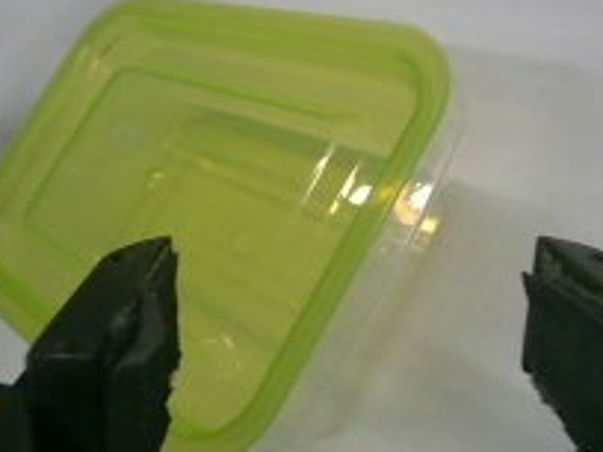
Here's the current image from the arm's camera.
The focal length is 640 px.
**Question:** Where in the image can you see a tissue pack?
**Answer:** Not visible

